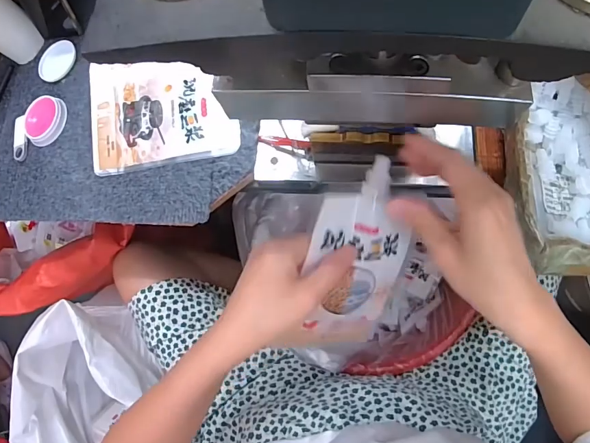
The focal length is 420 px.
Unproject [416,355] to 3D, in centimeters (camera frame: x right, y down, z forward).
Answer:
(16.6, 18.9, 54.9)

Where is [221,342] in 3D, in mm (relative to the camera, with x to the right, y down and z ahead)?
(-54, 88, 293)

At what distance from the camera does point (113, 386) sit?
485mm

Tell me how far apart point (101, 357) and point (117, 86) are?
342mm

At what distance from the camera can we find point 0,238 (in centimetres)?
63.5

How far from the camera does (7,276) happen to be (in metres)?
0.615

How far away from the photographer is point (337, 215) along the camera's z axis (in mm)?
318

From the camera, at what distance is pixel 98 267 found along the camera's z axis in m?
0.593

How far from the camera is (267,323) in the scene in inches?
11.64

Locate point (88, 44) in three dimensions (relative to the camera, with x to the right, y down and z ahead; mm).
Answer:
(-85, -69, 145)

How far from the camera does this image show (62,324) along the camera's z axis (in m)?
0.507

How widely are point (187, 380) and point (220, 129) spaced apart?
238 mm

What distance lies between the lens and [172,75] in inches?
16.36

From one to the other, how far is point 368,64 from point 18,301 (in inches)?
26.09

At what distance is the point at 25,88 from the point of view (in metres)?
0.446
